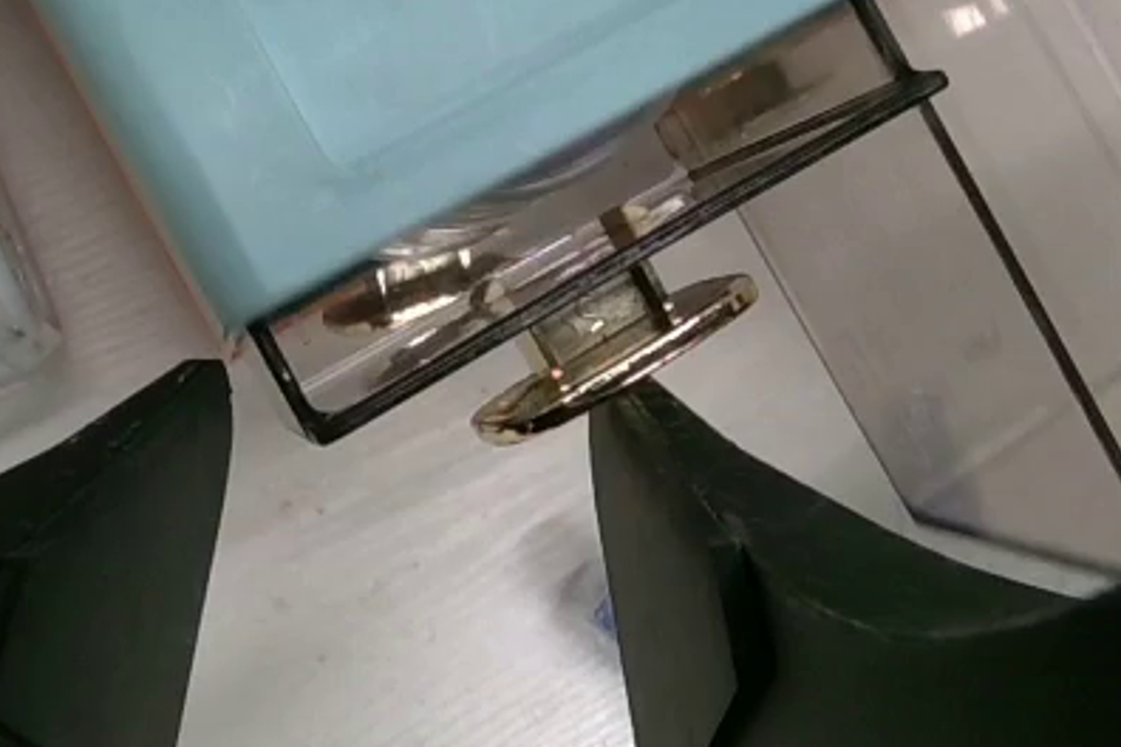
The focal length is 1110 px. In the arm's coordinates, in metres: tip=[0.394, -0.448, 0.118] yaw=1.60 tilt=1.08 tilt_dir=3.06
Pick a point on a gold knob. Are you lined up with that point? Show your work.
Gold knob: pixel (621, 360)
Going straight down, the gripper lands at: (325, 415)
Offset right in the image ≈ 0.025 m
Offset up in the image ≈ 0.002 m
Image right, in the arm's axes = (cos(yaw), sin(yaw)) = (cos(1.60), sin(1.60)) = (-0.029, 1.000)
Image up, in the arm's axes = (-sin(yaw), cos(yaw)) = (-1.000, -0.029)
Move = offset right · image right + offset up · image up = 0.025 · (-0.029, 1.000) + 0.002 · (-1.000, -0.029) = (-0.003, 0.025) m
Target = tip + move = (0.394, -0.448) + (-0.003, 0.025) = (0.391, -0.423) m
Length of the move = √((-0.003)² + 0.025²) = 0.025 m
Lined up (within 0.02 m)? 0.025 ≥ 0.02, so no
